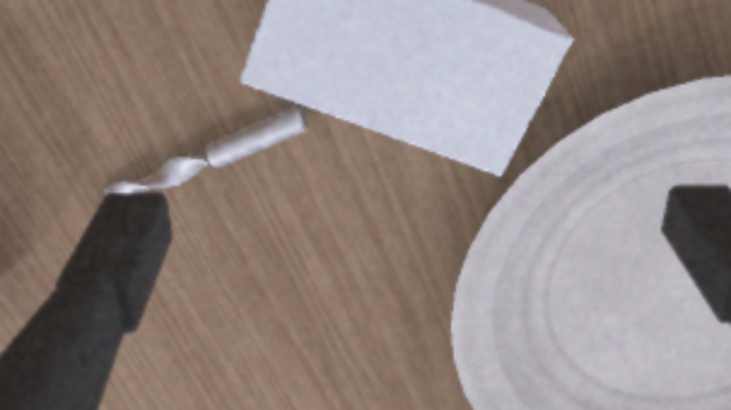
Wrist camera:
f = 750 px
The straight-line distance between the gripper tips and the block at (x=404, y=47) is 3.4 in.
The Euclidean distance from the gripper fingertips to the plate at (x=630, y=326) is 7.5 in.
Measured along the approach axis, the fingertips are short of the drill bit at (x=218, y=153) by 4.3 in.
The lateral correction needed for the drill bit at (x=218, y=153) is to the left.
